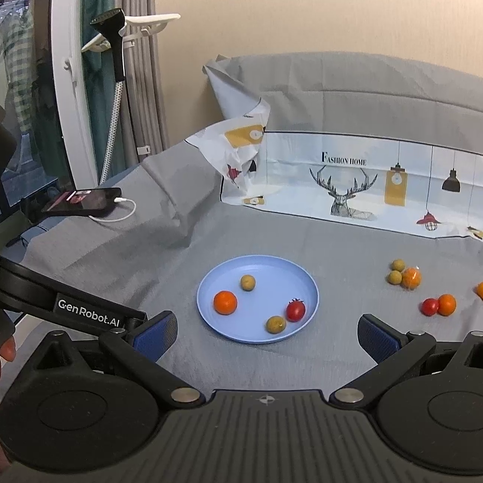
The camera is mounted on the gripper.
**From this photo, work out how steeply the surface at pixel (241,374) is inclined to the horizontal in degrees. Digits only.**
0

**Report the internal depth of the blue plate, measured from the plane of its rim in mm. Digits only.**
20

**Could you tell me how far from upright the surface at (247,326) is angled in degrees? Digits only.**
88

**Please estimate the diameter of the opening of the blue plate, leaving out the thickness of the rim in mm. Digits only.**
182

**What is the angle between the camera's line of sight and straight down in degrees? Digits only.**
56

